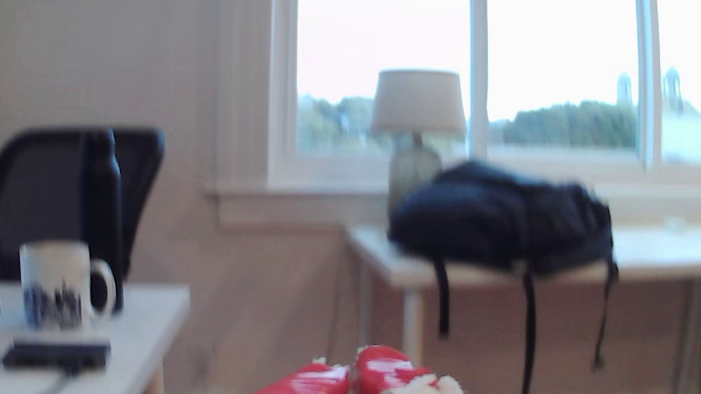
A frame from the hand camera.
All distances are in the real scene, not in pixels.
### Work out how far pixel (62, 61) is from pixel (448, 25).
That's roughly 2.7 ft.

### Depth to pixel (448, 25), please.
Estimated at 5.3 ft.

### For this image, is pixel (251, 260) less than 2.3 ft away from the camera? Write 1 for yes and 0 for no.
0

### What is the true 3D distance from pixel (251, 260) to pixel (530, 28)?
2.6 ft or so.

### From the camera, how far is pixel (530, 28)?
Roughly 5.4 ft.

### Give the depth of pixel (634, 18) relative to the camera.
It's roughly 5.5 ft from the lens.

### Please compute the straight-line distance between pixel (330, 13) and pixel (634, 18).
Approximately 2.4 ft.

